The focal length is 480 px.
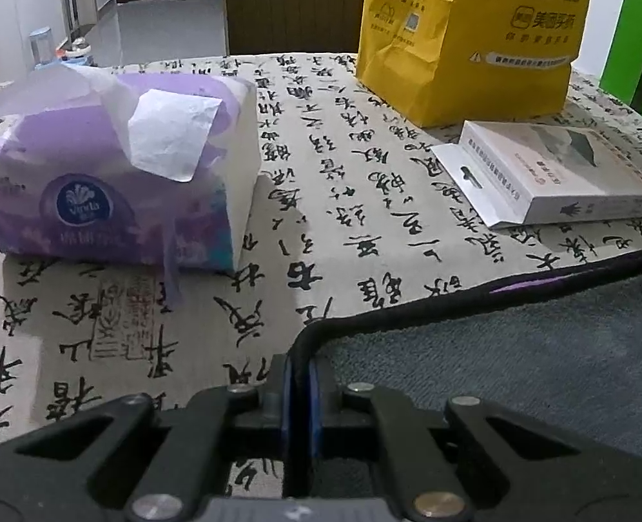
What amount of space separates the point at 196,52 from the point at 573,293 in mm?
2831

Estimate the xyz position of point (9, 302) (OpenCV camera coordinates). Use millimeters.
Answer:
(-151, 22, 199)

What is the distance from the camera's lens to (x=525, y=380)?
0.573 feet

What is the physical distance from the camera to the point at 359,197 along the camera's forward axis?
28.1cm

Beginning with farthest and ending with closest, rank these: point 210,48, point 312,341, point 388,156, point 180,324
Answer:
point 210,48 > point 388,156 > point 180,324 > point 312,341

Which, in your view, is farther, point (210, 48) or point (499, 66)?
point (210, 48)

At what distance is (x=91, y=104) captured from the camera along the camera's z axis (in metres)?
0.189

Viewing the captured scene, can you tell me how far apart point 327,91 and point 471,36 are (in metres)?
0.139

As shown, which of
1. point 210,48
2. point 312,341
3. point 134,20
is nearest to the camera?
point 312,341

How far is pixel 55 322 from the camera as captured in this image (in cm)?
19.5

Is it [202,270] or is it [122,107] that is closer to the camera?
[122,107]

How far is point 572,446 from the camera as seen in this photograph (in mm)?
71

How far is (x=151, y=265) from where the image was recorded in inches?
8.73

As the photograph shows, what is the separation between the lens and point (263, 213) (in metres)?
0.263

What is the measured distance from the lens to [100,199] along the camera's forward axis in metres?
0.192

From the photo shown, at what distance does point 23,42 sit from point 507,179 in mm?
2652

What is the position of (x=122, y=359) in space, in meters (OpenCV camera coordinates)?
(-0.081, 0.041, 0.184)

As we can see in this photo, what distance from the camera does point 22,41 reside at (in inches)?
78.88

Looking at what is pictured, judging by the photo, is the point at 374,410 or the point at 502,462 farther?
the point at 374,410

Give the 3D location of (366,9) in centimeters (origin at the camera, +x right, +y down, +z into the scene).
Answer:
(4.0, -21.2, 36.8)

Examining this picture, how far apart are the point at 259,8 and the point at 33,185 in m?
0.871

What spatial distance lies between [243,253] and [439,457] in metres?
0.179

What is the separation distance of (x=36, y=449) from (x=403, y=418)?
0.067 metres
